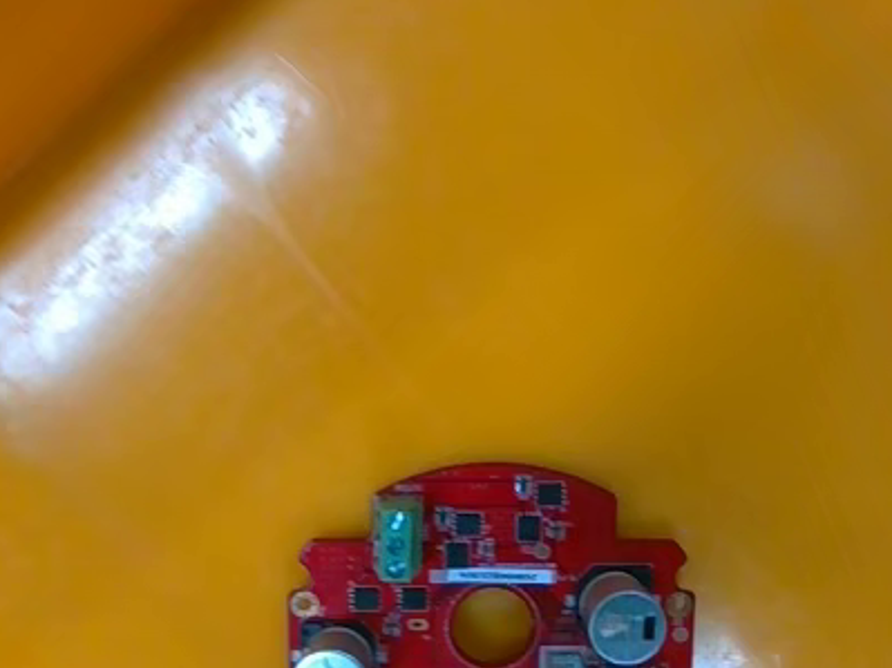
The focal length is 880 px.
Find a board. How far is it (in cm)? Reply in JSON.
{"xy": [492, 653], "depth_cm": 20.1}
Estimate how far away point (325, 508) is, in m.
0.20
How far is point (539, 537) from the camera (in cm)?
19.2
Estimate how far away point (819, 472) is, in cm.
19.6
